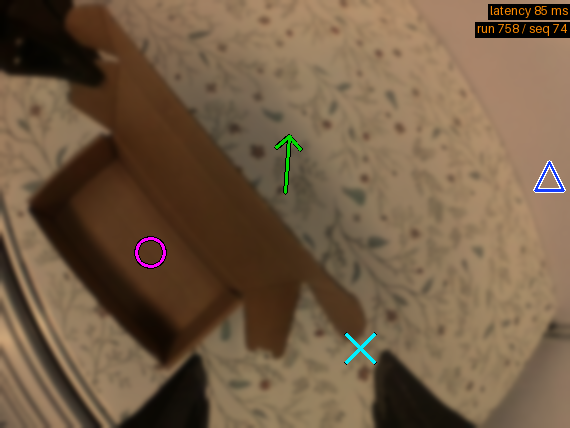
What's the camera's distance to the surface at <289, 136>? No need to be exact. 334 mm
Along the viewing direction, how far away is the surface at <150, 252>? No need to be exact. 269 mm
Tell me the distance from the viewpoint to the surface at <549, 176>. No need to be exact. 398 mm
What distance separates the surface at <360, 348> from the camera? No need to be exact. 315 mm
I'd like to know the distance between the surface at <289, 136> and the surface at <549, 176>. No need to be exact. 471 mm
